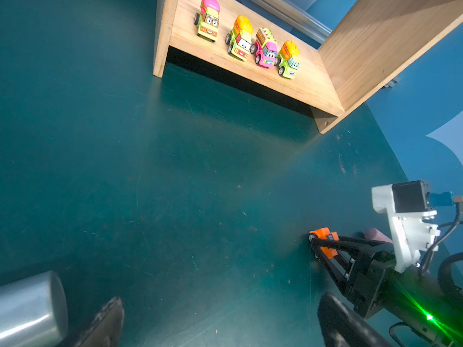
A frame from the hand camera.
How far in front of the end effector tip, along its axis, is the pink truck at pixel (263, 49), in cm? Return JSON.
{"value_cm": 30.6}

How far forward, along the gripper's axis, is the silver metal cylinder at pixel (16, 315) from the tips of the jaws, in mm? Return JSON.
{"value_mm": 14}

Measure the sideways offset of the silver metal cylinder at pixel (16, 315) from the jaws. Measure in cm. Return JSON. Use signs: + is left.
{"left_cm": 12.3}

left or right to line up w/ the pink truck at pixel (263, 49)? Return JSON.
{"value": "right"}

